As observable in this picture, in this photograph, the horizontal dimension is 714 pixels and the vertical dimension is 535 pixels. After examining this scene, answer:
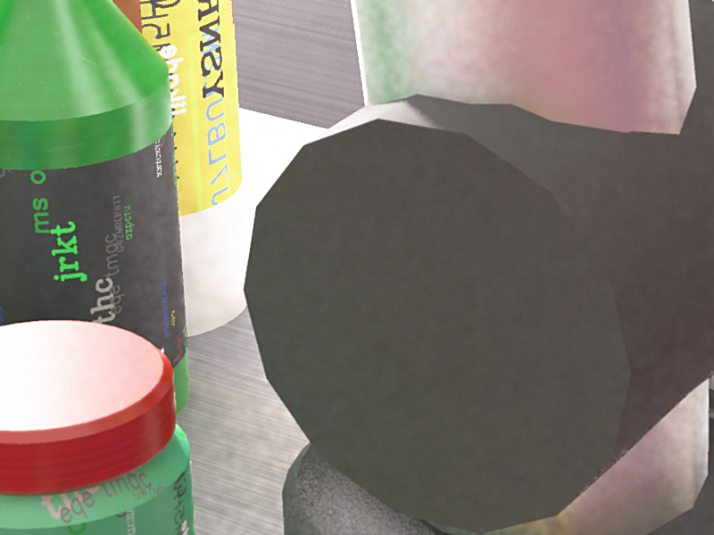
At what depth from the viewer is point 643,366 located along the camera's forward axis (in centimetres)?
69.1

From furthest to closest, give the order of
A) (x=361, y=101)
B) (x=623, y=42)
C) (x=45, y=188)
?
1. (x=361, y=101)
2. (x=45, y=188)
3. (x=623, y=42)

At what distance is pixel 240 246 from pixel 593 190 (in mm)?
276

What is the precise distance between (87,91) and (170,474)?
22.4cm

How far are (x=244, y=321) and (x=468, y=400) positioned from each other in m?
0.246

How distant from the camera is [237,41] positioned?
1.341 m

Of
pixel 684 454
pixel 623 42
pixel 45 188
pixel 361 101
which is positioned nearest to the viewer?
pixel 623 42

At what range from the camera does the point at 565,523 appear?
0.742 m

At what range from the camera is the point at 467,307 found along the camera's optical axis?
0.704m

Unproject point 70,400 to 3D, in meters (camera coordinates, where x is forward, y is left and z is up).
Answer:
(0.630, 0.058, -0.027)

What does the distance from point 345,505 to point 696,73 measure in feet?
0.452

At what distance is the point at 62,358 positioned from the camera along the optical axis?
64.8 centimetres

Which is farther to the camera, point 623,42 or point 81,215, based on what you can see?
point 81,215

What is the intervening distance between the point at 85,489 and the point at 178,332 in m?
0.264

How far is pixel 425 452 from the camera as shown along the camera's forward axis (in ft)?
2.383

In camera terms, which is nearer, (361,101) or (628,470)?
(628,470)

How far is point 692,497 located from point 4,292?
0.698ft

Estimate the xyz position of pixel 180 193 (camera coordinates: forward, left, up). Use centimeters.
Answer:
(92.4, 5.3, 2.2)

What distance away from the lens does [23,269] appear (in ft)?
2.810

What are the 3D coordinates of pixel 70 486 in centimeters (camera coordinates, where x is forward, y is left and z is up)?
(62.3, 5.8, -4.4)

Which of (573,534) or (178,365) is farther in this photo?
(178,365)

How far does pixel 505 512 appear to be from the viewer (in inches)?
28.35

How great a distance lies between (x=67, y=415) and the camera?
62.4 centimetres
